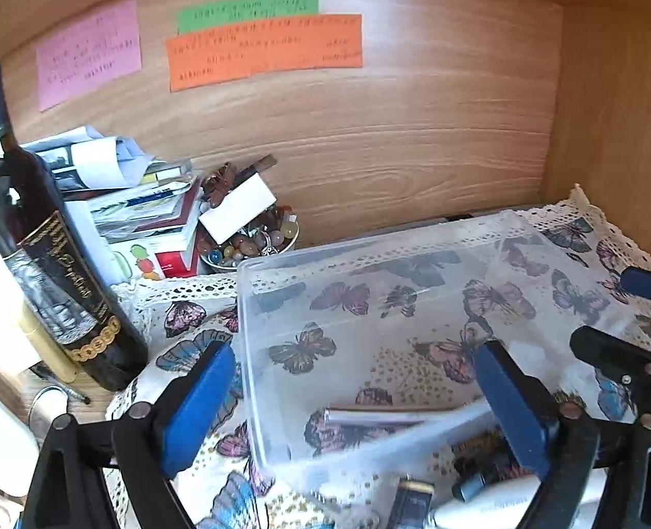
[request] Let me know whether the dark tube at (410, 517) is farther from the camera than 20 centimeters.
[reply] nope
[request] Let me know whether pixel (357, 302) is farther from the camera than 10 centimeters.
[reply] yep
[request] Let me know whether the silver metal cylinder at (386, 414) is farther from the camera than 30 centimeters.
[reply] nope
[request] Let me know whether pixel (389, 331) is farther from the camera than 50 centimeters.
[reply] nope
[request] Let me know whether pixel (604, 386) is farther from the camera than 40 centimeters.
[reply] nope
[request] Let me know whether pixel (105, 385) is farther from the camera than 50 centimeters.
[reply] nope
